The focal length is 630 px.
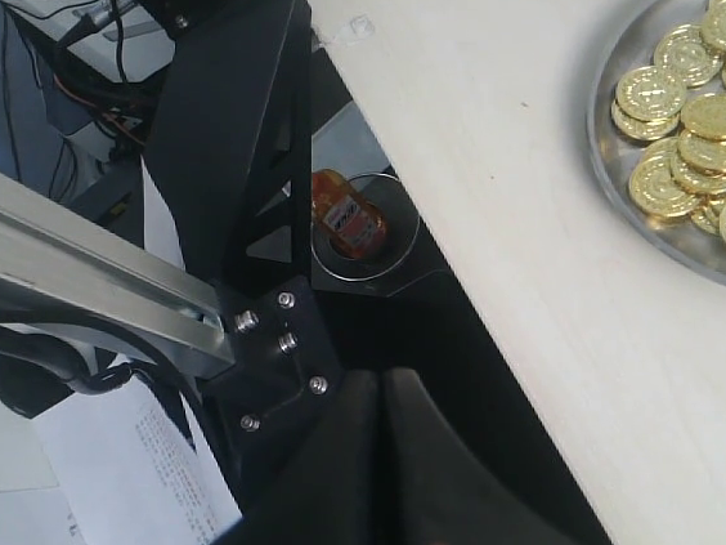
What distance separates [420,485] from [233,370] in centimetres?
24.6

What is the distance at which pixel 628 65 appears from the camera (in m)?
0.35

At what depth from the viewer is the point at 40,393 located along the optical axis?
0.48 m

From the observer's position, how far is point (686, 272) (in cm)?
31.4

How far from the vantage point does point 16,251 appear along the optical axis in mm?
187

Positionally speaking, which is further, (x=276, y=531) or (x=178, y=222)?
(x=178, y=222)

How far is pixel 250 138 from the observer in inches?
19.01

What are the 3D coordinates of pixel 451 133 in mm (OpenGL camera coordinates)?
(55, 86, -390)

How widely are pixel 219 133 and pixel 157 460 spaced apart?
24.3 cm

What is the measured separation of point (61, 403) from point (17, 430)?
32 millimetres

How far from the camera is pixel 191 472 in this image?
0.44 meters

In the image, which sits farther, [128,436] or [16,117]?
[16,117]

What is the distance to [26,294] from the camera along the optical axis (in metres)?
0.19

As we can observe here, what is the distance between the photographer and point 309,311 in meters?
0.35

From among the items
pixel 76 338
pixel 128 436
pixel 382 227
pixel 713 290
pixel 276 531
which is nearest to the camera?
pixel 276 531

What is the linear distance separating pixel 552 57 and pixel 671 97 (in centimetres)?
7.7

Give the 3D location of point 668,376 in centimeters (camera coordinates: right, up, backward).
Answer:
(14.4, -4.9, -30.2)
